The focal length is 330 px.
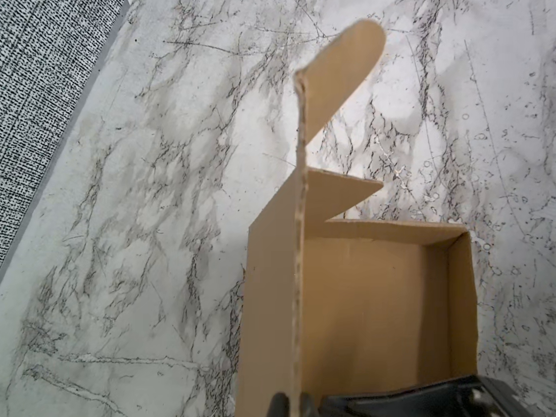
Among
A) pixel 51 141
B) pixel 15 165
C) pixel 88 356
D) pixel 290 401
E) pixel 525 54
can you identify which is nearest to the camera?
pixel 290 401

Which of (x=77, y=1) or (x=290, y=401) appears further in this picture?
(x=77, y=1)

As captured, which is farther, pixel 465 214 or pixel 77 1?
pixel 77 1

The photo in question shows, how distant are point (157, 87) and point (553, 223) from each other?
15.84 inches

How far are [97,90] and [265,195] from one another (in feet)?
0.824

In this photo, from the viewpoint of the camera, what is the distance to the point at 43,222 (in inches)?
14.92

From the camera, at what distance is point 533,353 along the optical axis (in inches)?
9.46

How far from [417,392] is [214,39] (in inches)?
14.69

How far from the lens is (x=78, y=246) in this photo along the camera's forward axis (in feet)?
1.180

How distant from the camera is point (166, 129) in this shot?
0.370 meters

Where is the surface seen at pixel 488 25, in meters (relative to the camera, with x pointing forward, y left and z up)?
(0.311, -0.197, 0.160)

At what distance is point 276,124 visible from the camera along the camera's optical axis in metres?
0.339

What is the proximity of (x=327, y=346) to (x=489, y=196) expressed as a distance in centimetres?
17.8

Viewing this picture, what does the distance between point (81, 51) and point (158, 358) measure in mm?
366

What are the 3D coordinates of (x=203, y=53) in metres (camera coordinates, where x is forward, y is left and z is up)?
(0.383, 0.083, 0.163)

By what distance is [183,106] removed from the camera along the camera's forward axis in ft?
1.220

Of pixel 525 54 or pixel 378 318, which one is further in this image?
pixel 525 54

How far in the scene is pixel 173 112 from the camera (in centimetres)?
37.3

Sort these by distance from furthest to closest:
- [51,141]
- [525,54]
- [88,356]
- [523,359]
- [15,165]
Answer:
[51,141]
[15,165]
[88,356]
[525,54]
[523,359]

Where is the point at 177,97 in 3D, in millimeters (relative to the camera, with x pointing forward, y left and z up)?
(377, 110, 115)

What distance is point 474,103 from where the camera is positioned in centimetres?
29.6

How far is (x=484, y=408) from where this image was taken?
0.457 feet

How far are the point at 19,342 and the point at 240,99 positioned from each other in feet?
1.085
